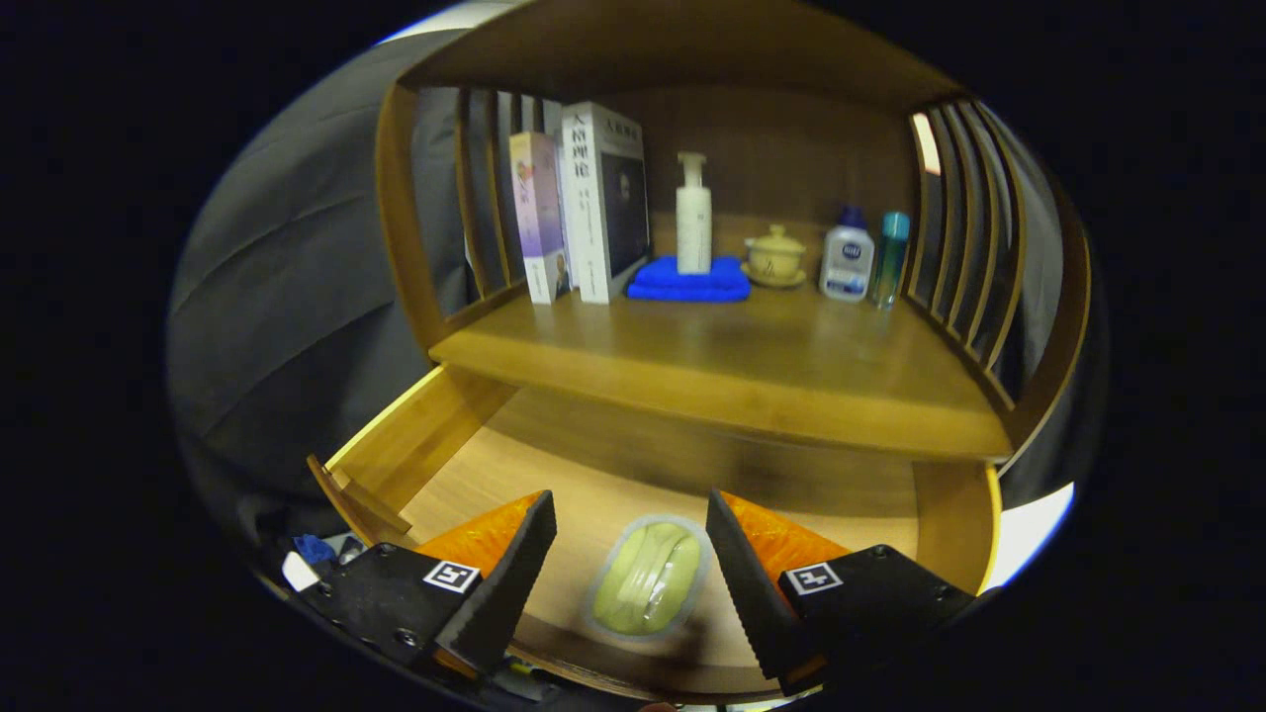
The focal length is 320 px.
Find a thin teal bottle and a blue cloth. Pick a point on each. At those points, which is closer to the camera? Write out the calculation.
Thin teal bottle: pixel (894, 228), depth ≈ 25.0 cm
Blue cloth: pixel (661, 285), depth ≈ 34.8 cm
Depths: 25.0 < 34.8
Answer: thin teal bottle
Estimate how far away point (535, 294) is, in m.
0.362
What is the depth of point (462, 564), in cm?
7.1
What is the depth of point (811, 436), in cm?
17.0
